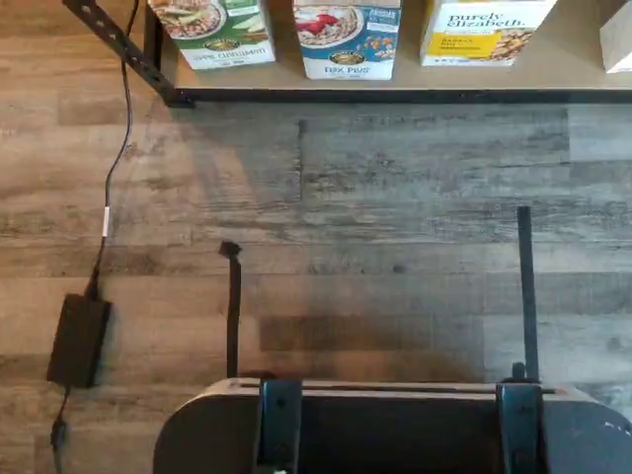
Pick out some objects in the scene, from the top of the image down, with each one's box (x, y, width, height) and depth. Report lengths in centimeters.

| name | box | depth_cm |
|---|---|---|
| green oatmeal box | [148, 0, 127, 70] | 77.5 |
| blue cereal box | [293, 0, 108, 80] | 75.2 |
| white yellow cereal box | [421, 0, 135, 66] | 75.4 |
| black power adapter | [46, 294, 65, 94] | 95.2 |

